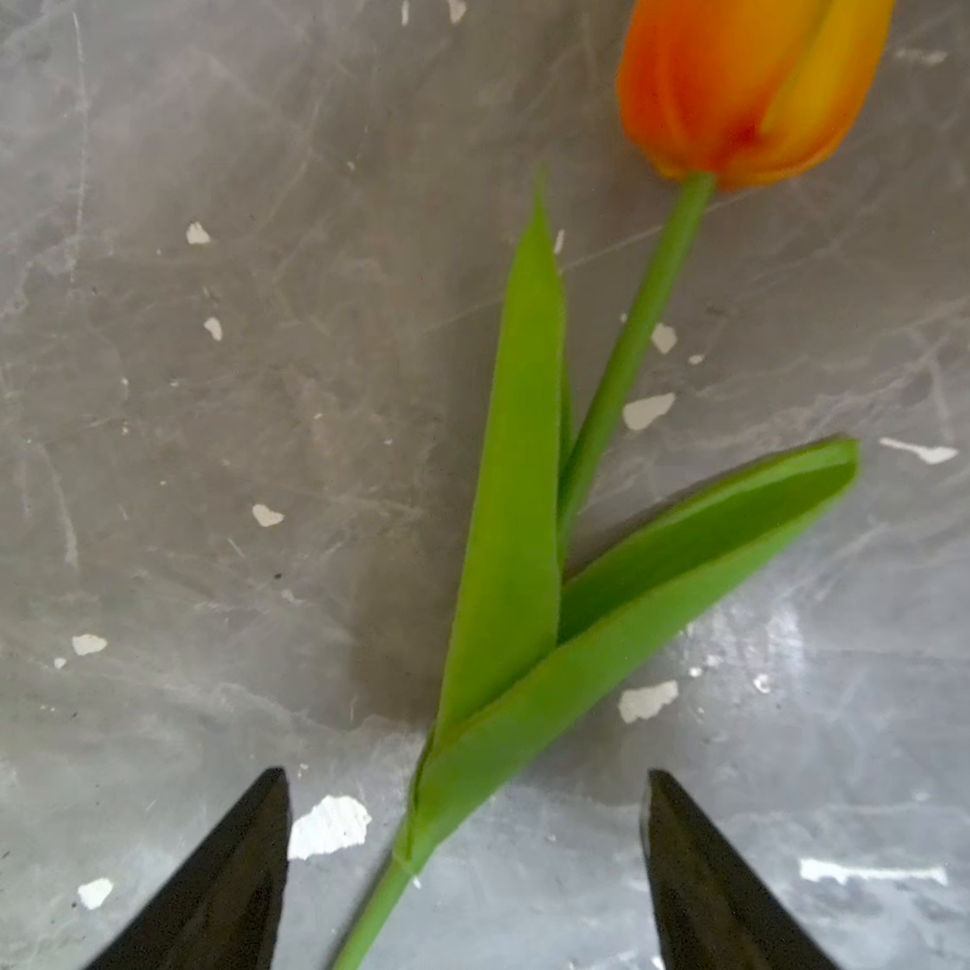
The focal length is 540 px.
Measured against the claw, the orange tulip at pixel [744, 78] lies right.
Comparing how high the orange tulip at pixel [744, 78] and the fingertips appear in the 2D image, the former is higher.
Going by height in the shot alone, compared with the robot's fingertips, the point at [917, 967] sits lower.
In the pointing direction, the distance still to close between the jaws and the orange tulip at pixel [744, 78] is 2.6 centimeters.
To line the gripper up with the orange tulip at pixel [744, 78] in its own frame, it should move 3.8 centimeters right and 10.1 centimeters up.
